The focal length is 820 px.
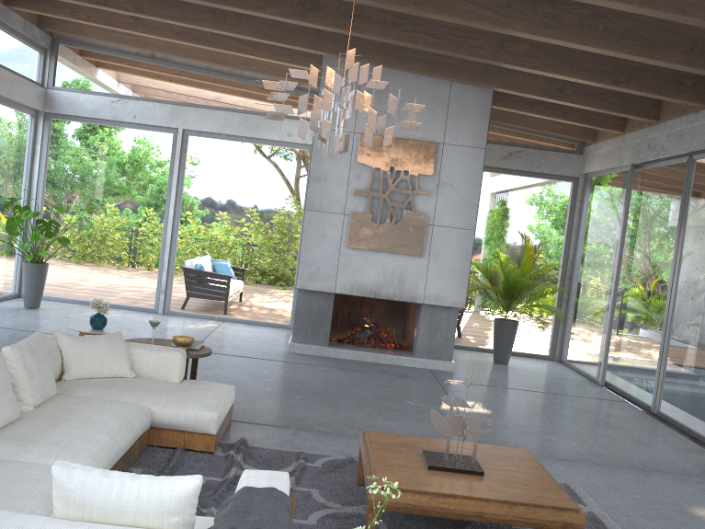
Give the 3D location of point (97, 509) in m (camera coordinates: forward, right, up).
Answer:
(2.63, -0.83, -0.80)

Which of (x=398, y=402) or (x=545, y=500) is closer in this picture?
(x=545, y=500)

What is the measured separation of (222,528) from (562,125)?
9621 millimetres

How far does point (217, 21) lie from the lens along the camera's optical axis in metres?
8.93

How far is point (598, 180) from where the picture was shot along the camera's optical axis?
36.7 ft

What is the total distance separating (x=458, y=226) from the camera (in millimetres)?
9714

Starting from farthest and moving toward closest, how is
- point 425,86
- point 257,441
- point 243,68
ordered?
point 243,68 > point 425,86 > point 257,441

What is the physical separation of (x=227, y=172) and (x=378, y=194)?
3.03 meters

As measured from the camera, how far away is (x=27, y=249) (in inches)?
417

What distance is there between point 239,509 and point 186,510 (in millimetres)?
246

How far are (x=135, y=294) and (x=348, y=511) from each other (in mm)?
8022

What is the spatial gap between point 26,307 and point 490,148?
677cm

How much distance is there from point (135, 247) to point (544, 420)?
6677 millimetres

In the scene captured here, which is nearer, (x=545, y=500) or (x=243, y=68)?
(x=545, y=500)

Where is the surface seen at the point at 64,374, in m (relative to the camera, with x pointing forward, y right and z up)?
(5.47, -1.95, -0.75)

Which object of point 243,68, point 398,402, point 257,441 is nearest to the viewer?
point 257,441

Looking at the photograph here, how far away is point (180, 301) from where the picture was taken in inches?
465

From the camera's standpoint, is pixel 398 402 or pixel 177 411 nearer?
pixel 177 411

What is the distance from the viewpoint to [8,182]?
35.9 ft

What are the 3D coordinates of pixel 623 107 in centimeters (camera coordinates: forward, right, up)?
(908, 300, 174)

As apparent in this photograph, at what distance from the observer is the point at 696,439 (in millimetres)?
7578

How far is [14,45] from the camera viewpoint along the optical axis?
1052 centimetres

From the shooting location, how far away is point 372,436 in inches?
190
